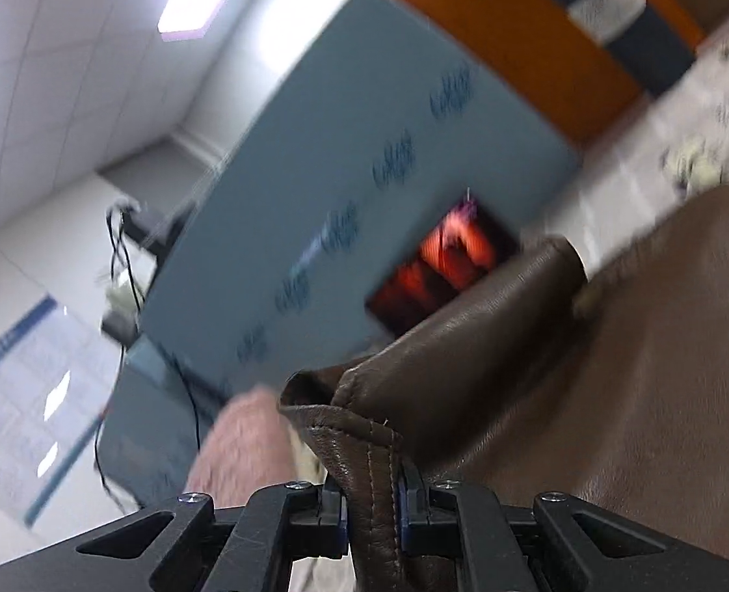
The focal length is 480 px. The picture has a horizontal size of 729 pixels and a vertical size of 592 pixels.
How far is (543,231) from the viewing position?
394mm

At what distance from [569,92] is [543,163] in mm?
85

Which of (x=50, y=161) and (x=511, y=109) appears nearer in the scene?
(x=511, y=109)

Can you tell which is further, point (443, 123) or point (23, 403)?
point (23, 403)

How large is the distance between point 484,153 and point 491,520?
1.313 feet

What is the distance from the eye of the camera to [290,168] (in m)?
0.454

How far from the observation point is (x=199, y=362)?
554 mm

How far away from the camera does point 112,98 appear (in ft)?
9.255

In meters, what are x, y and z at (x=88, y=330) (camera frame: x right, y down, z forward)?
(-1.564, 0.159, 2.439)

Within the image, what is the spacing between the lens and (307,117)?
43.3 cm

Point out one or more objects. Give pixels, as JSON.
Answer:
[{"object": "leather garment", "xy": [677, 403]}]

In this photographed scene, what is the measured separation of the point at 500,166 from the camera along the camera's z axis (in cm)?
42.8

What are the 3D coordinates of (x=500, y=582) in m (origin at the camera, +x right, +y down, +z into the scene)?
(0.019, 0.039, 0.057)

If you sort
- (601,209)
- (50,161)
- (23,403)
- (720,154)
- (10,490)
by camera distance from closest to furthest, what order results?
(720,154), (601,209), (10,490), (23,403), (50,161)

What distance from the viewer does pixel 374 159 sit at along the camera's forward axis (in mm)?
442

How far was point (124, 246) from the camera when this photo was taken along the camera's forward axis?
0.597 meters

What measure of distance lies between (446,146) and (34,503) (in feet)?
7.419

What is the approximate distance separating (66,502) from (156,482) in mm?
1531
